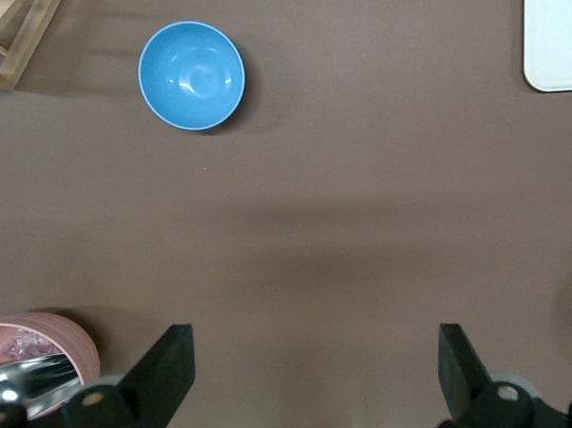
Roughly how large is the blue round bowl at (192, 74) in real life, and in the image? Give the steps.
Real span ≈ 13.7 cm
Edge pixels: (191, 21), (191, 130)
Apparent span = 130 - 21 = 109 px
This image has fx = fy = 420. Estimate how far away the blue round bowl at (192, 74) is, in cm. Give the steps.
Depth = focal length · real span / apparent span = 420 · 13.7 / 109 = 52.8 cm
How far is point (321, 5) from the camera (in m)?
0.554
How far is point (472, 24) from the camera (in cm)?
55.7
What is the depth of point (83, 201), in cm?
59.8
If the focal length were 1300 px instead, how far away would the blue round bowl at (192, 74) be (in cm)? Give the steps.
Depth = focal length · real span / apparent span = 1300 · 13.7 / 109 = 163.4 cm
